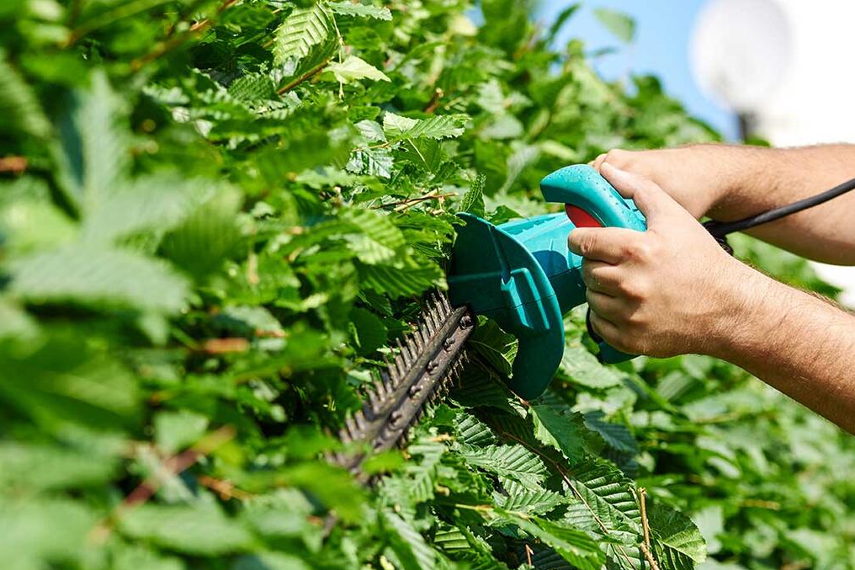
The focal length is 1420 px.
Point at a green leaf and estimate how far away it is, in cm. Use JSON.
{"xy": [98, 280], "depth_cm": 63.9}
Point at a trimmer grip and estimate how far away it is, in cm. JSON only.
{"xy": [593, 213], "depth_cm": 95.7}
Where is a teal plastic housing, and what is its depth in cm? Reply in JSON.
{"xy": [536, 271], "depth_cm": 92.2}
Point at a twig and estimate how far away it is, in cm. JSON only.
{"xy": [576, 493], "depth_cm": 95.0}
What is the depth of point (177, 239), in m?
0.693
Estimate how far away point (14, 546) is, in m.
0.590
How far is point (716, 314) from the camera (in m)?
0.990
